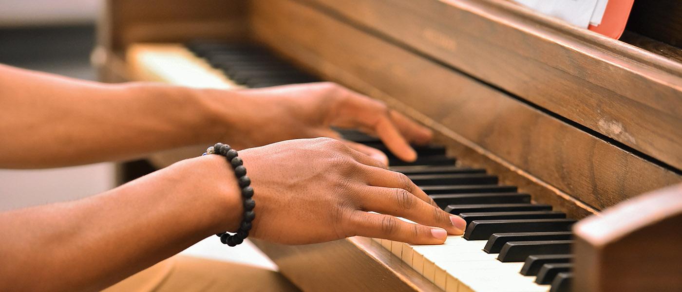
<question>Estimate the camera's range to the black piano key located at (x=514, y=226). Answer in cm.</question>
<answer>85.5</answer>
<question>Find the distance between the beaded bracelet and the camera. Answer in cm.</question>
<answer>80.1</answer>
<question>Which lies at the greater depth: point (x=277, y=221) or point (x=51, y=159)?</question>
<answer>point (x=51, y=159)</answer>
